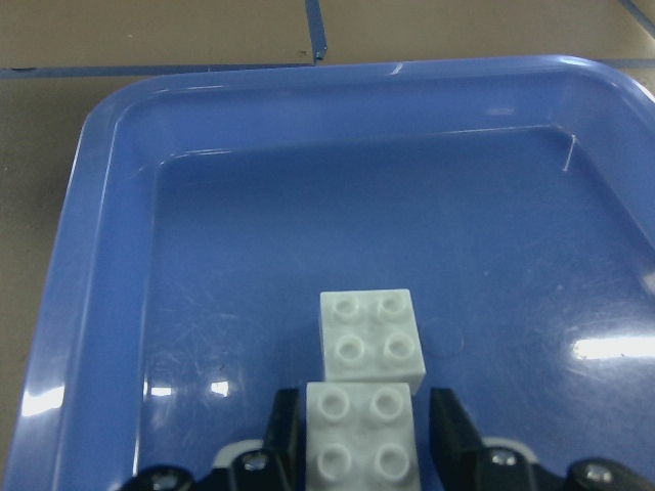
which nearer the spot at column 77, row 232 or the spot at column 499, row 467	The spot at column 499, row 467.
the spot at column 516, row 314 distance from lens	190mm.
the spot at column 477, row 449 vs the spot at column 630, row 387 farther	The spot at column 630, row 387.
the spot at column 320, row 378 ↔ the spot at column 516, row 314 distance	82mm.
more distant: the spot at column 11, row 27 or the spot at column 320, row 378	The spot at column 11, row 27.
